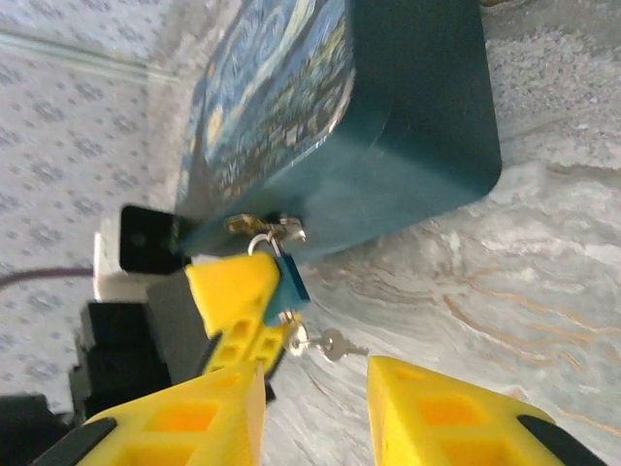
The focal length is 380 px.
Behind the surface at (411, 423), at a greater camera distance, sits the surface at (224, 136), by 11.8 cm.
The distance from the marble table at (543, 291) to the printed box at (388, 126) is 9.6 cm.
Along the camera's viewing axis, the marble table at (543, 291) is 14.7 cm out.
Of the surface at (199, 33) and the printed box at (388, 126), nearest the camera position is the printed box at (388, 126).
